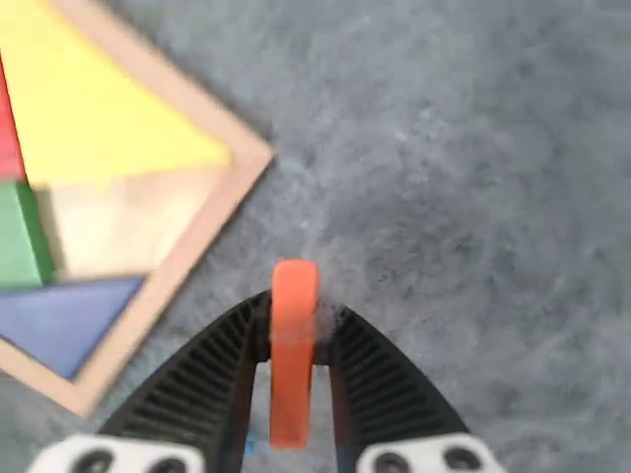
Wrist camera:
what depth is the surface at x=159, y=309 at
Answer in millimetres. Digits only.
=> 167
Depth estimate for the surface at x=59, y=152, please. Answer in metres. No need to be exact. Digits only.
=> 0.15
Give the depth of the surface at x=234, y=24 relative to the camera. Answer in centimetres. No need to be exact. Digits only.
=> 16
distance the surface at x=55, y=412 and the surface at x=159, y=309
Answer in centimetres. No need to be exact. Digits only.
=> 6
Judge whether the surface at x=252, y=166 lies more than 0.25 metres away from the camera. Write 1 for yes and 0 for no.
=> 0
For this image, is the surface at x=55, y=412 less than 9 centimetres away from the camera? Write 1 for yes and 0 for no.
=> 0
